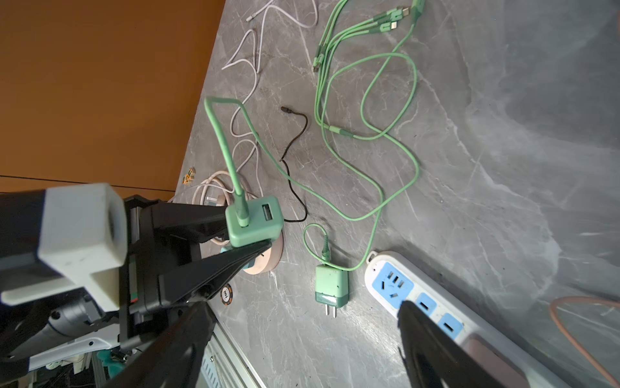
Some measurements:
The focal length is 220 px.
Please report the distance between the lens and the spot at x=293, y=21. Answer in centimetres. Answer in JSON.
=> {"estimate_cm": 41.4}
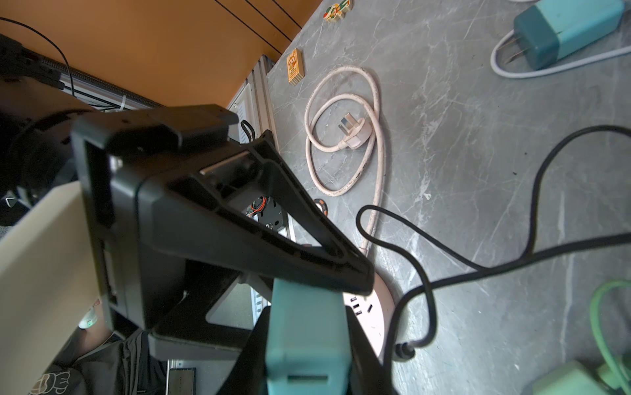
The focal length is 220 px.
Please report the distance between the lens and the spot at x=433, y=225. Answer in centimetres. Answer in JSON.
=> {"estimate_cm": 21.8}
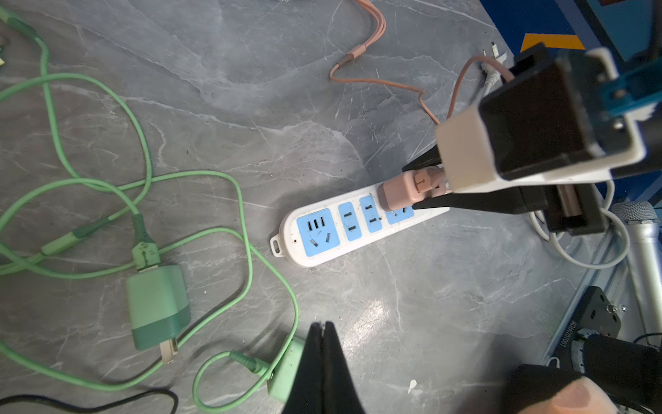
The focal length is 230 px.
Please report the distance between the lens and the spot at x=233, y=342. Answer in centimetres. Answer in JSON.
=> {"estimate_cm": 20.2}
